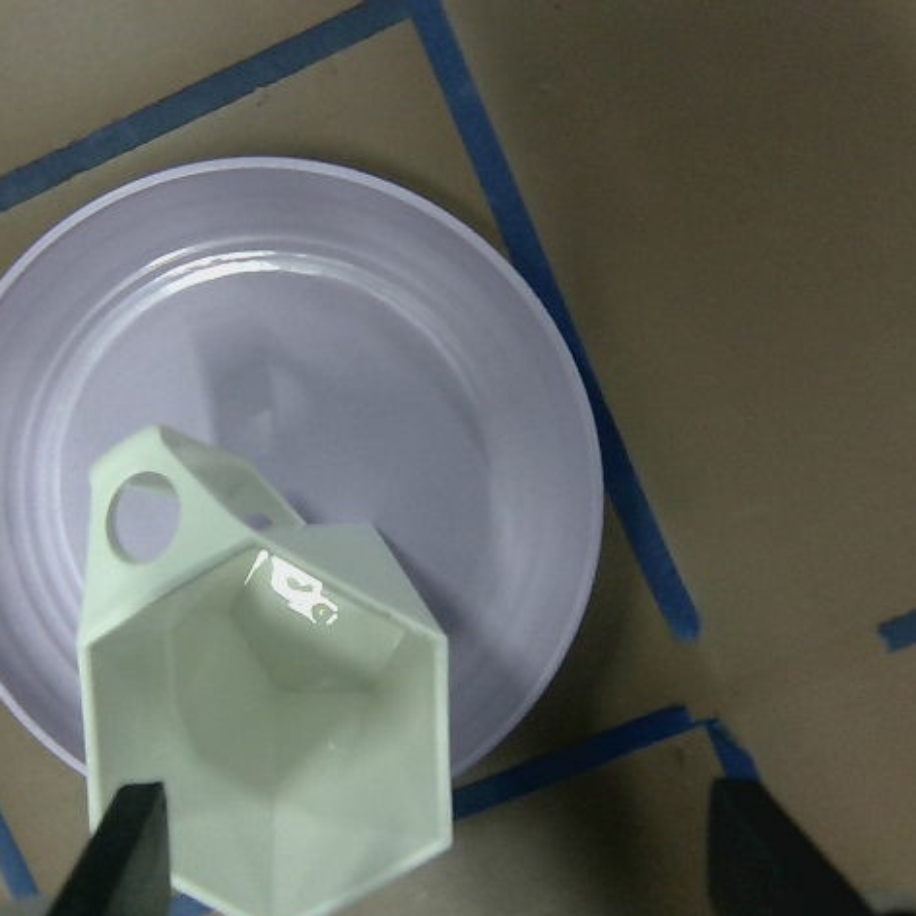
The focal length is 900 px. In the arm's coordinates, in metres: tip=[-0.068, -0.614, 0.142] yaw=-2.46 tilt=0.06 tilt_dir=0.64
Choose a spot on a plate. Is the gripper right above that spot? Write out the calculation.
Plate: at (294, 311)
Where the gripper would land: (440, 694)
Offset right in the picture ~ -0.045 m
Offset up in the picture ~ 0.095 m
Picture right, in the arm's axes = (cos(yaw), sin(yaw)) = (cos(-2.46), sin(-2.46)) = (-0.777, -0.630)
Picture up, in the arm's axes = (-sin(yaw), cos(yaw)) = (0.630, -0.777)
Move = offset right * picture right + offset up * picture up = -0.045 * (-0.777, -0.630) + 0.095 * (0.630, -0.777) = (0.095, -0.045) m
Goal = tip + move = (-0.068, -0.614) + (0.095, -0.045) = (0.027, -0.659) m
Length of the move = sqrt(0.095**2 + (-0.045)**2) = 0.105 m
Lined up (within 0.02 m)? 0.105 >= 0.02, so no
